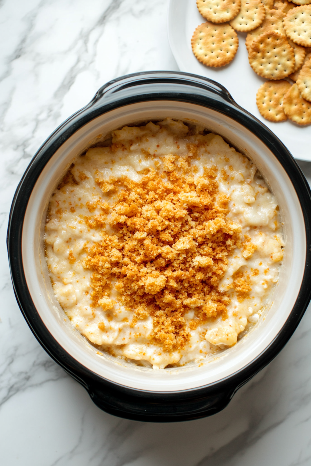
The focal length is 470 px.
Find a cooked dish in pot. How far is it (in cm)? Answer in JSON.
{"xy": [164, 243], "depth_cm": 41.4}
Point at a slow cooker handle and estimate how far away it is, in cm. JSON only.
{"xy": [160, 89], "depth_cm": 37.1}
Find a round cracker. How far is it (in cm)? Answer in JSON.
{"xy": [271, 56], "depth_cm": 46.8}
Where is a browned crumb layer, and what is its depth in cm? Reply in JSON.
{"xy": [164, 249], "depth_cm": 40.7}
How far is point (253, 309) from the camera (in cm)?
42.0
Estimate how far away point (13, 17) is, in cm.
47.3
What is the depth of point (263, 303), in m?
0.42
